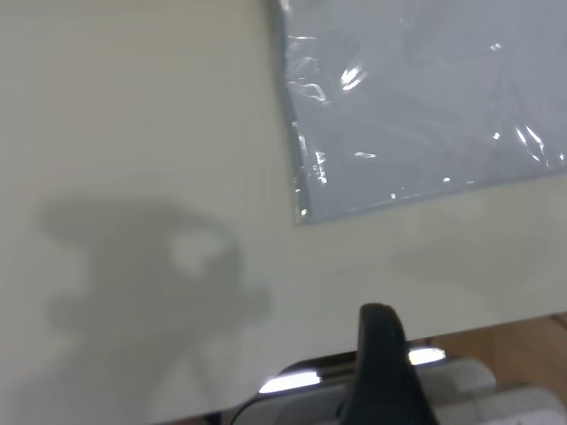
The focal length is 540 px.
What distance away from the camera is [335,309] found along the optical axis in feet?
1.483

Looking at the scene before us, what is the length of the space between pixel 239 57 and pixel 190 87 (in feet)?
0.154

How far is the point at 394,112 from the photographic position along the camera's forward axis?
0.466 m

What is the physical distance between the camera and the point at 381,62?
463 mm

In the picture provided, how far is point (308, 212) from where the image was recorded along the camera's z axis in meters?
0.447

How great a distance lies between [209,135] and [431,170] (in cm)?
19.4

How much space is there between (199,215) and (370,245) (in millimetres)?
146

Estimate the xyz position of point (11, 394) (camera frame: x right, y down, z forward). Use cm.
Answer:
(-19.8, 12.5, 38.9)

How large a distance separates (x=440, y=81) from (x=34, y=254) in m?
0.357

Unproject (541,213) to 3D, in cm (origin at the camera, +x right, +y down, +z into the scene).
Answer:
(23.1, -0.5, 50.2)

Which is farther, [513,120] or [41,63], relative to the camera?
[513,120]

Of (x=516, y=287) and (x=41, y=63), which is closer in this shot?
(x=41, y=63)

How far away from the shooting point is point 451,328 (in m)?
0.480

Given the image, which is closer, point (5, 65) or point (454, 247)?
point (5, 65)

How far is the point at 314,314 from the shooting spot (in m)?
0.448

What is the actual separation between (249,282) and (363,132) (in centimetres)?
15.9

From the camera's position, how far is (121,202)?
411 millimetres

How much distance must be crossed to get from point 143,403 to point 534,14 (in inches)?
18.67

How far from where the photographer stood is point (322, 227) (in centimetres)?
45.0

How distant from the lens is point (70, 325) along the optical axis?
40.0 centimetres

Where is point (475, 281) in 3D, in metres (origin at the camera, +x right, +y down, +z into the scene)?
(0.165, 0.055, 0.485)
